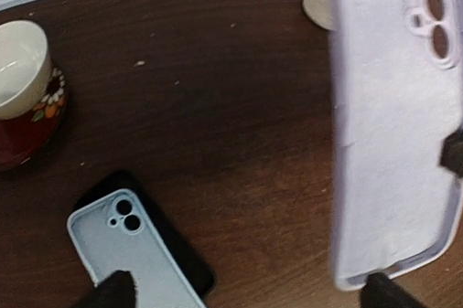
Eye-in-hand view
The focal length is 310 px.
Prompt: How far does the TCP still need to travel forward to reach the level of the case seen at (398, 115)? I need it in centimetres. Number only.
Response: 6.0

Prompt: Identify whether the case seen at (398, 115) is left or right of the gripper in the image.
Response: right

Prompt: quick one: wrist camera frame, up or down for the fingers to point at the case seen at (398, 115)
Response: up

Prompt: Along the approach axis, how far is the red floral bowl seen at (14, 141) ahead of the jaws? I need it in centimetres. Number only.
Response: 18.6

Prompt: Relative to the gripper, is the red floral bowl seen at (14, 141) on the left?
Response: yep

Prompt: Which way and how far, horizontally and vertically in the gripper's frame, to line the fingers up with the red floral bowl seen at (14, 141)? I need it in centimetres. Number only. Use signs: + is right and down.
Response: [-26.4, 3.6]

